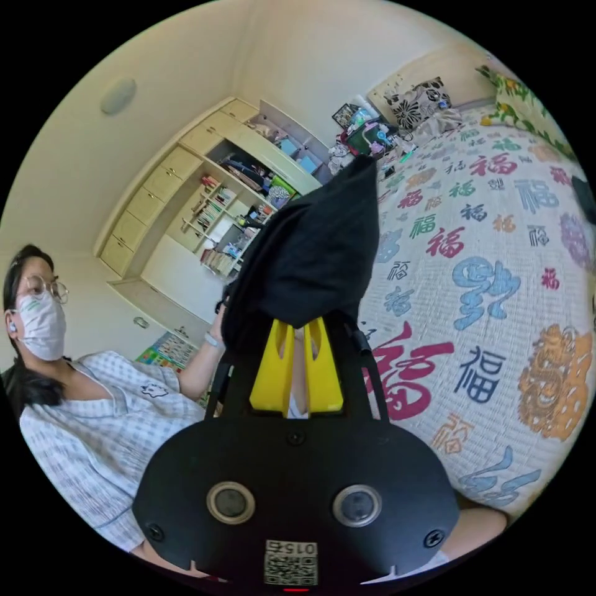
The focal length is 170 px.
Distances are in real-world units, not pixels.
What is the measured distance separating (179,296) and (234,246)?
4.069 feet

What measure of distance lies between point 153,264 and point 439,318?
11.005ft

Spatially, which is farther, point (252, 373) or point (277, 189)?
point (277, 189)

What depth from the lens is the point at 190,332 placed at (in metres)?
2.099

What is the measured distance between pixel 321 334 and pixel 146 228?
2800mm

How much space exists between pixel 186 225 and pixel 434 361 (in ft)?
10.069

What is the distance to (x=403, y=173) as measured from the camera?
2.314 ft

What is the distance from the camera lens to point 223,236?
2412 mm

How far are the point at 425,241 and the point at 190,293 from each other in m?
2.995

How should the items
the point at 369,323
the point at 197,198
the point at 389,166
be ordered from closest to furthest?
the point at 369,323, the point at 389,166, the point at 197,198

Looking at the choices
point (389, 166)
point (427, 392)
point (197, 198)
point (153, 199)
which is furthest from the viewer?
point (197, 198)

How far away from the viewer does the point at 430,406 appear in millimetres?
201

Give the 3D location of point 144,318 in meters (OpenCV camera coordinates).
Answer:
(-1.731, 0.189, 1.552)

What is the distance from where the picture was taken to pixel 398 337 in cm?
33.6

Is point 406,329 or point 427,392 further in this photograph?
point 406,329

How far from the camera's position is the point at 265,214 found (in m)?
2.290

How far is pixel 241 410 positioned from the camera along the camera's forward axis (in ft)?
0.185

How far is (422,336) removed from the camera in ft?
0.945

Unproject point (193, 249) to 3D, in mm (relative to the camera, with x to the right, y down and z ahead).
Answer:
(-1609, -819, 2393)

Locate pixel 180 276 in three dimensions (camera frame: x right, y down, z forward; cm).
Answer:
(-185.4, -41.3, 244.2)

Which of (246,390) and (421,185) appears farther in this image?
(421,185)

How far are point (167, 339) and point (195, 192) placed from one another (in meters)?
2.251

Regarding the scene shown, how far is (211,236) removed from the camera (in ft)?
7.976
